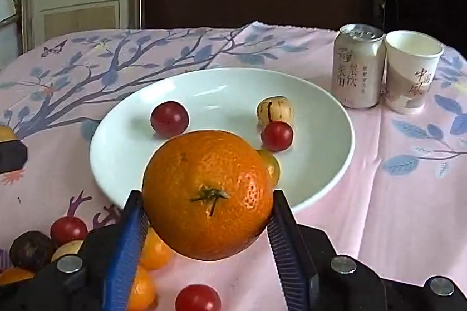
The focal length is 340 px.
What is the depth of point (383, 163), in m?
0.302
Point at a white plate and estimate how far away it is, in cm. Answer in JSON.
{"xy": [220, 99], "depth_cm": 41.7}
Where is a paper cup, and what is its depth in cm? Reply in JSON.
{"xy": [411, 54], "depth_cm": 31.5}
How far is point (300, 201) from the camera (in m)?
0.244
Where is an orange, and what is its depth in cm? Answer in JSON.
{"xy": [207, 182], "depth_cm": 9.9}
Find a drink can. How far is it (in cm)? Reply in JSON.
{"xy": [359, 49], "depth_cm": 34.9}
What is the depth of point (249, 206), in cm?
9.9
